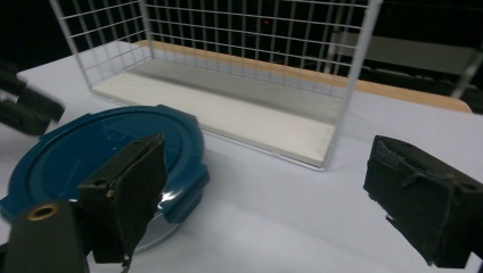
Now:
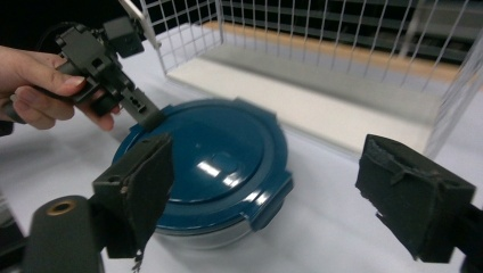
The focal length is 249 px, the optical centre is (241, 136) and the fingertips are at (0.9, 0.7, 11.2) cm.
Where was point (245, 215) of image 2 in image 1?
[161, 208]
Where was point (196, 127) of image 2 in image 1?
[114, 132]
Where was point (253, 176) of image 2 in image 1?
[169, 172]
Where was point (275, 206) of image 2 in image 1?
[191, 199]
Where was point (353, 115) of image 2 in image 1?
[272, 118]
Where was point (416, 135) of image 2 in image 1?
[323, 132]
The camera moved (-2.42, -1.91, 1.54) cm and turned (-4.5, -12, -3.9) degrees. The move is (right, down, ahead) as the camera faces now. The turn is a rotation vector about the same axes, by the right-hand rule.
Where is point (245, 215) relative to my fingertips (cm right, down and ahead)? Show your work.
Same point in image 1: (161, 208)
Lens distortion: small
Without the rotation = (161, 208) rotated by (4.5, 12, 3.9) degrees = (213, 181)
Disparity in y = 181 - 215 = -34 px
Pixels from centre = 181 - 136 = 45 px
Depth = (focal length * move down - pixels from centre * move ahead) / disparity = (249 * (-1.91) - 45 * 1.54) / (-34) = (-475.59 - 69.3) / (-34) = -544.89 / (-34) = 16.0 cm
Right of the camera = (x - centre x) * depth / focal length = (245 - 241) * 16.0 / 249 = 0.3 cm
Down from the camera = (y - centre y) * depth / focal length = (215 - 136) * 16.0 / 249 = 5.1 cm
Offset = (right, down, depth) - fingertips = (0.3, 5.1, 16.0) - (0.9, 0.7, 11.2) = (-0.6, 4.4, 4.8) cm
Is that point where the fingertips would close? no
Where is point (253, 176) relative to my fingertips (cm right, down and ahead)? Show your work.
Same point in image 1: (169, 172)
Lens distortion: small
Without the rotation = (169, 172) rotated by (4.5, 12, 3.9) degrees = (222, 148)
Disparity in x = 222 - 253 = -31 px
Pixels from centre = 222 - 241 = -19 px
Depth = (focal length * move right - pixels from centre * move ahead) / disparity = (249 * (-2.42) - (-19) * 1.54) / (-31) = (-602.58 - (-29.26)) / (-31) = -573.32 / (-31) = 18.5 cm
Right of the camera = (x - centre x) * depth / focal length = (253 - 241) * 18.5 / 249 = 0.9 cm
Down from the camera = (y - centre y) * depth / focal length = (176 - 136) * 18.5 / 249 = 3.0 cm
Offset = (right, down, depth) - fingertips = (0.9, 3.0, 18.5) - (0.9, 0.7, 11.2) = (0.0, 2.3, 7.3) cm
Is that point where the fingertips would close? no
